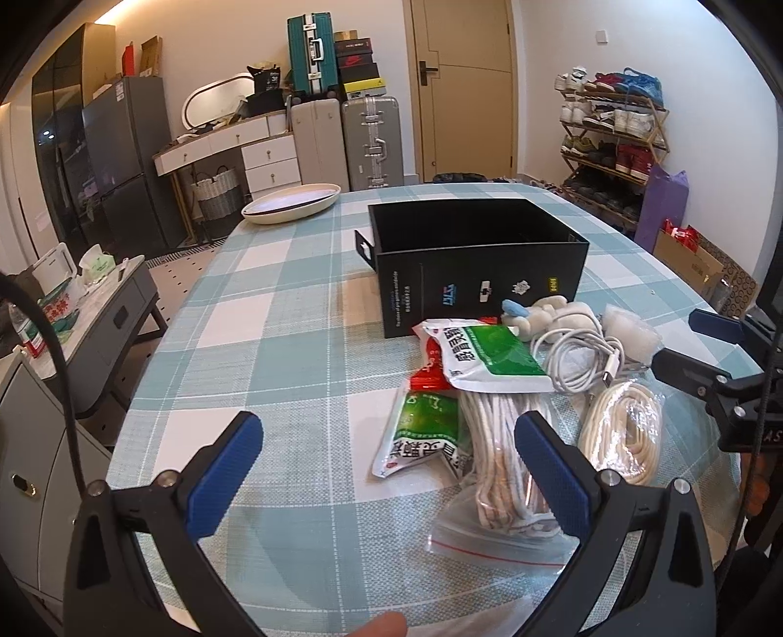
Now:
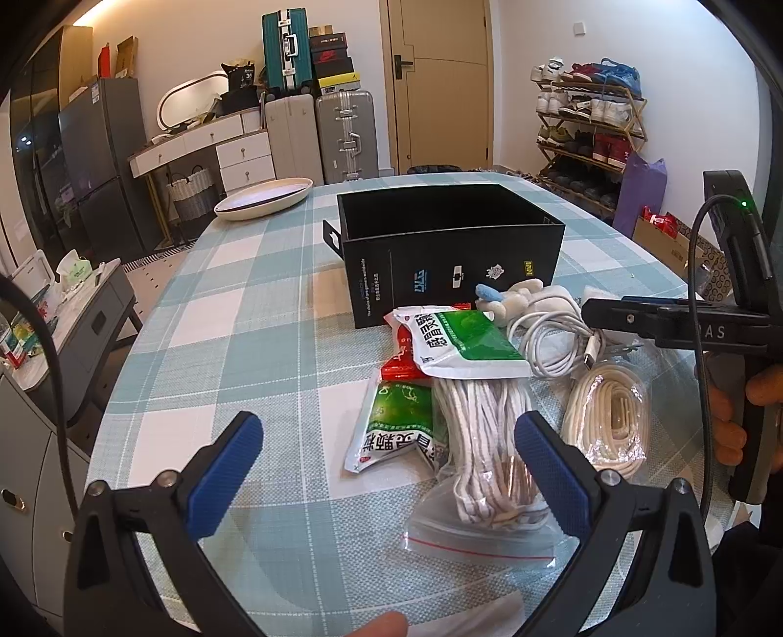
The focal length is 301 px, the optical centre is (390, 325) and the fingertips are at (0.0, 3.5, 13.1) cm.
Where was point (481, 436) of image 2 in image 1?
[504, 447]
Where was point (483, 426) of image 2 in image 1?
[506, 438]
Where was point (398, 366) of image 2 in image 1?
[426, 377]
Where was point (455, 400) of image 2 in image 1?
[481, 412]
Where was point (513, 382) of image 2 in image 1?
[535, 396]
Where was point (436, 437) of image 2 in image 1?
[460, 446]
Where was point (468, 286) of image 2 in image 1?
[495, 301]
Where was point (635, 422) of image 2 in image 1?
[648, 438]
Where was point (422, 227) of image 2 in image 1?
[452, 242]
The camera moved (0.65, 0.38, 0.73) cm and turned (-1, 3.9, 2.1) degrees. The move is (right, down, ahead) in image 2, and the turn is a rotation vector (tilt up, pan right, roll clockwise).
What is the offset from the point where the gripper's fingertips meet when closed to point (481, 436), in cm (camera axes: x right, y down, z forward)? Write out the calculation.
Match in image 1: (504, 447)
Lens distortion: too large to triangulate
Estimated depth ≈ 12.0 cm
Right of the camera ≈ 4.0 cm
Down from the camera ≈ 4.8 cm
Offset = (right, down, depth) - fingertips = (4.0, 4.8, 12.0) - (0.0, 3.5, 13.1) = (4.0, 1.3, -1.1) cm
Is that point where the fingertips would close? maybe
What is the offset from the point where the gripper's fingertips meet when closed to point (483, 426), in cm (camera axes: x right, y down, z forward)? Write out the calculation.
Match in image 1: (506, 438)
Lens distortion: too large to triangulate
Estimated depth ≈ 12.3 cm
Right of the camera ≈ 4.1 cm
Down from the camera ≈ 4.4 cm
Offset = (right, down, depth) - fingertips = (4.1, 4.4, 12.3) - (0.0, 3.5, 13.1) = (4.1, 0.9, -0.8) cm
Is that point where the fingertips would close? maybe
